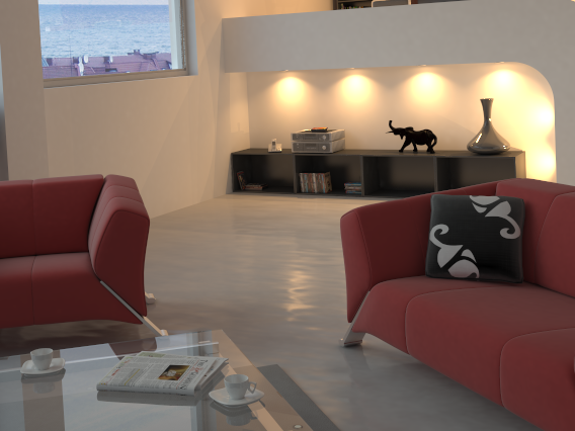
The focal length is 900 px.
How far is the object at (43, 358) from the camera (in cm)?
321.5
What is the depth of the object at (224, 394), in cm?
285.5
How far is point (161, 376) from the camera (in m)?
3.066
